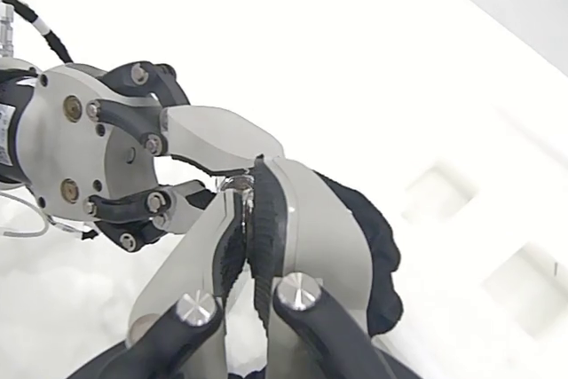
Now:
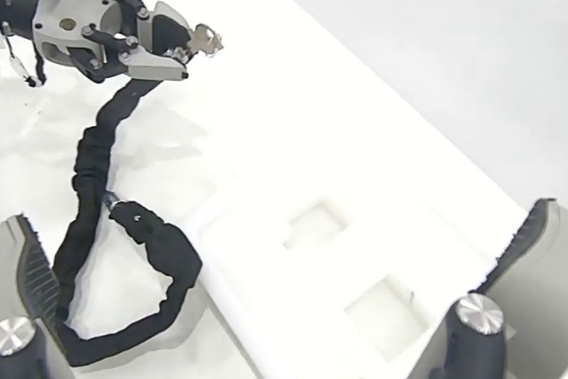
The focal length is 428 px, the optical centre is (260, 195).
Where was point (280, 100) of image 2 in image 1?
[374, 49]
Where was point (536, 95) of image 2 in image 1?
out of view
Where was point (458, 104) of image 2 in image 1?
[532, 22]
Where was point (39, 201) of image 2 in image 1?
hidden
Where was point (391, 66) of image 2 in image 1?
out of view
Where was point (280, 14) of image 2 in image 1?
out of view
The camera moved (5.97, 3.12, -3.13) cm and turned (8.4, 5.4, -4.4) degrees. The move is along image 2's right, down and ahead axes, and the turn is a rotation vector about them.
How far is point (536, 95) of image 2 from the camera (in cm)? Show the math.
Same point in image 1: out of view, so can't triangulate
Estimated depth: about 124.4 cm
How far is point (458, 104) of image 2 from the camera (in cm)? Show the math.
Same point in image 1: (532, 22)
Lens distortion: too large to triangulate
Estimated depth: about 124.1 cm
